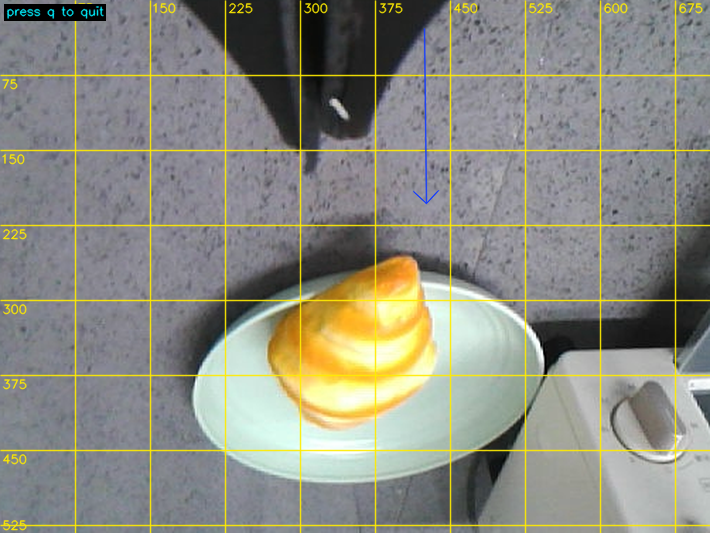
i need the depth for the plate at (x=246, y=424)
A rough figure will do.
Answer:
422 mm
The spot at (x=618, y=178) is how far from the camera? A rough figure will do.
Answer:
332 mm
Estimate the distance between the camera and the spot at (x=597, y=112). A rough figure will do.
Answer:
303 mm
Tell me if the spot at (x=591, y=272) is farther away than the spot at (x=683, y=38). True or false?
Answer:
true
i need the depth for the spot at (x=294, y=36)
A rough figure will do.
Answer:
81 mm
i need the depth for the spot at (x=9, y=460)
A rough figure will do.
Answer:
449 mm
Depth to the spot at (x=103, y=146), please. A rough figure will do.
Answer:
288 mm
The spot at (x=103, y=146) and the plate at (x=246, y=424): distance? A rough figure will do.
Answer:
202 mm
